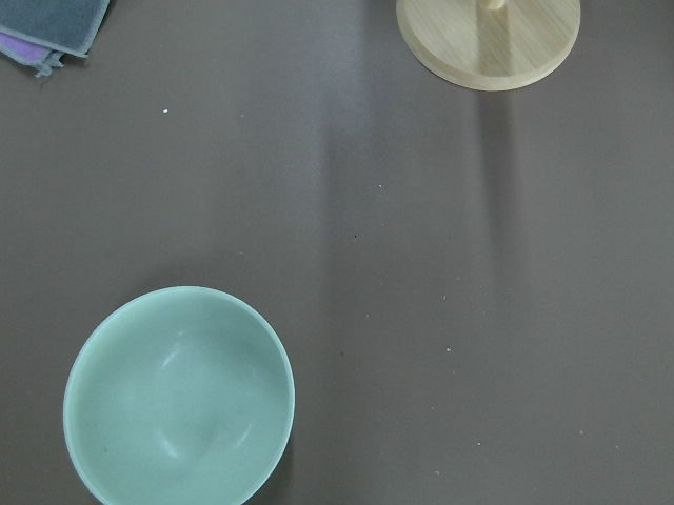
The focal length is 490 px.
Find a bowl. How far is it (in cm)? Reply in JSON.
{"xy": [179, 402], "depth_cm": 33.2}
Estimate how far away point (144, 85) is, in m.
0.396
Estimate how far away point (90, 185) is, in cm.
37.6
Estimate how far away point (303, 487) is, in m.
0.323
